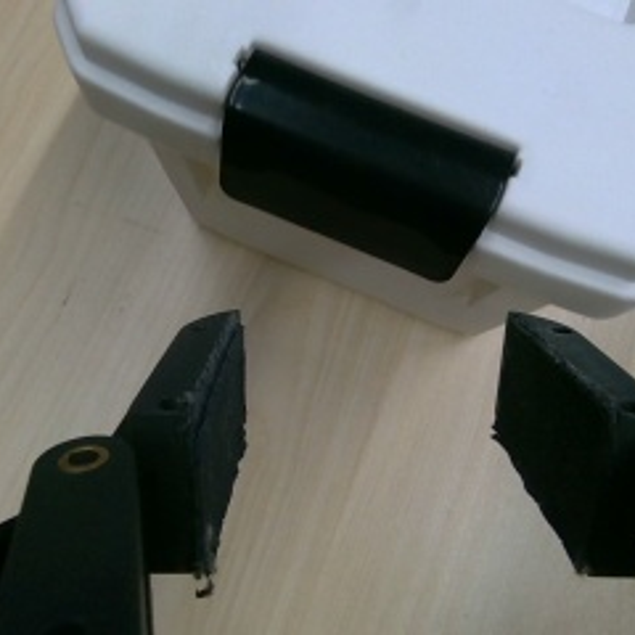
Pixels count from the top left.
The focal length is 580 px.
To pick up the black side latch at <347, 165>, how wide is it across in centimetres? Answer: Probably around 3.5 cm.
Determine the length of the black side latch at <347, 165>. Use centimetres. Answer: I'd put the black side latch at <347, 165> at 6.6 cm.
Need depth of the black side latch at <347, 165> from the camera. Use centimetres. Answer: Depth: 13.5 cm.
